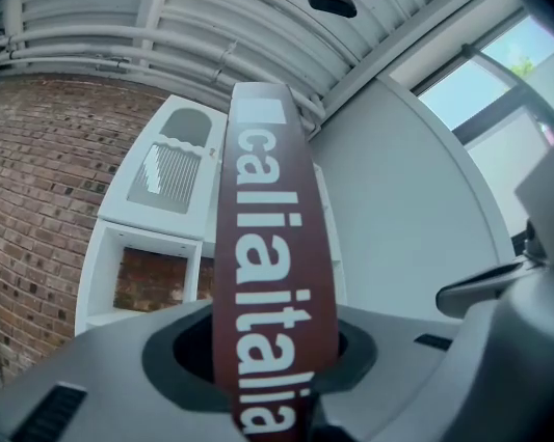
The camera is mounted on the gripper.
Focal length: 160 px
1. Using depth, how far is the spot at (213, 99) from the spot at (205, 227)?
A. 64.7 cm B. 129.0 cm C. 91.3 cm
B.
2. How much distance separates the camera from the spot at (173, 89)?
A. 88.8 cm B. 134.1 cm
A.
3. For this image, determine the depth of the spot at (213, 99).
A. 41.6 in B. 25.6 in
A.
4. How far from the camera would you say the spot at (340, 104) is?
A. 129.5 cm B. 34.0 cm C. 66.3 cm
A.
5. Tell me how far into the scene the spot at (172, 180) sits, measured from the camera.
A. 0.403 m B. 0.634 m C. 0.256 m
A.
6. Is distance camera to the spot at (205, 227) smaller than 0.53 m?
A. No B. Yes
B.
